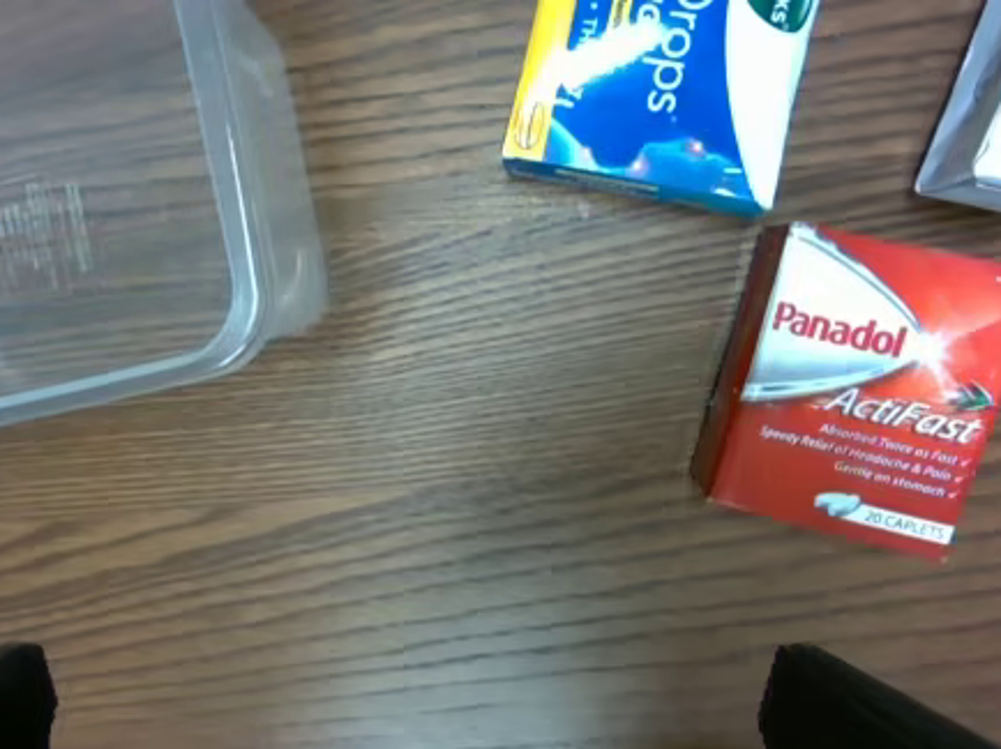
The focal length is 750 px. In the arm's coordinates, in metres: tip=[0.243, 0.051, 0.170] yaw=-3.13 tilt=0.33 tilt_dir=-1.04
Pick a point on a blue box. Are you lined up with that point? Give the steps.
Blue box: pixel (651, 114)
Where the gripper would land: (483, 440)
Error right in the image ≈ 0.049 m
Error up in the image ≈ 0.104 m
Image right, in the arm's axes = (cos(yaw), sin(yaw)) = (cos(-3.13), sin(-3.13)) = (-1.000, -0.012)
Image up, in the arm's axes = (-sin(yaw), cos(yaw)) = (0.012, -1.000)
Move = error right * image right + error up * image up = 0.049 * (-1.000, -0.012) + 0.104 * (0.012, -1.000) = (-0.048, -0.105) m
Target = tip + move = (0.243, 0.051) + (-0.048, -0.105) = (0.195, -0.054) m
Length of the move = sqrt((-0.048)^2 + (-0.105)^2) = 0.115 m
Lined up (within 0.02 m)? 0.115 >= 0.02, so no
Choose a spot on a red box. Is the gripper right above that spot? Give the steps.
Red box: pixel (882, 330)
Where the gripper would land: (483, 440)
Error right in the image ≈ 0.116 m
Error up in the image ≈ 0.043 m
Image right, in the arm's axes = (cos(yaw), sin(yaw)) = (cos(-3.13), sin(-3.13)) = (-1.000, -0.012)
Image up, in the arm's axes = (-sin(yaw), cos(yaw)) = (0.012, -1.000)
Move = error right * image right + error up * image up = 0.116 * (-1.000, -0.012) + 0.043 * (0.012, -1.000) = (-0.115, -0.044) m
Target = tip + move = (0.243, 0.051) + (-0.115, -0.044) = (0.128, 0.007) m
Length of the move = sqrt((-0.115)^2 + (-0.044)^2) = 0.123 m
Lined up (within 0.02 m)? 0.123 >= 0.02, so no
